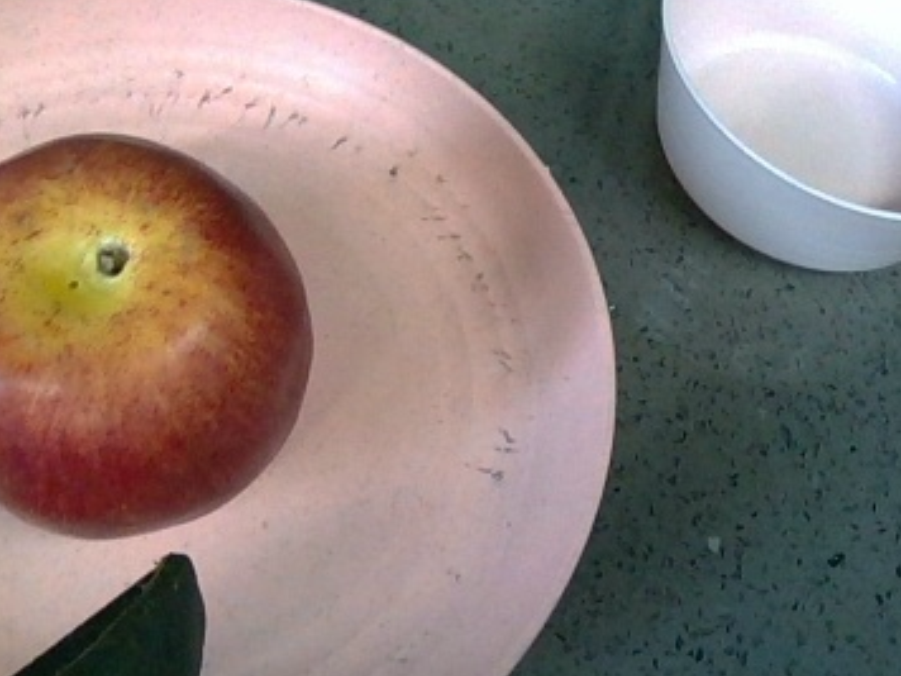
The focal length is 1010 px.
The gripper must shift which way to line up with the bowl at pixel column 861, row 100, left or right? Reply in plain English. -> Right, that's it.
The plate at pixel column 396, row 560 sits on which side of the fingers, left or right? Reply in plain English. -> Looks like left.
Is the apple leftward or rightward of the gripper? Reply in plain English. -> From what I can see, left.
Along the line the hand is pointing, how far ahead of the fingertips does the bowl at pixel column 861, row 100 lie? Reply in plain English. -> Estimated 25.9 cm.
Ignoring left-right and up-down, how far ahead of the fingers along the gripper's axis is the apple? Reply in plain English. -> 7.7 cm ahead.
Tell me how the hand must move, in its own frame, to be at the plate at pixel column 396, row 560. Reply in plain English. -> Move the gripper 3.5 cm left, 8.3 cm down and 10.6 cm forward.
